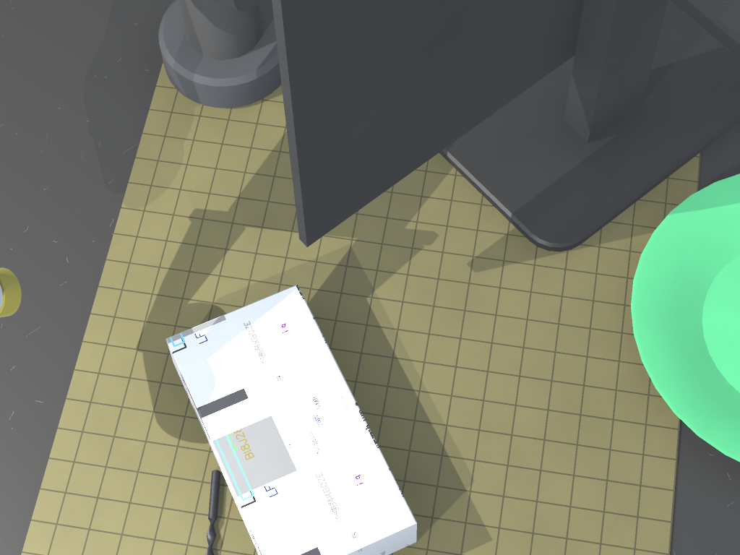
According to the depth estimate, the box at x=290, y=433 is 0.95 m from the camera.
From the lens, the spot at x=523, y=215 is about 1.05 m away.
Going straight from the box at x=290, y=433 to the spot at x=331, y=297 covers 0.12 m.
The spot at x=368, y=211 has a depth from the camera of 1.07 m.
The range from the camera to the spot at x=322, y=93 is 0.83 m.
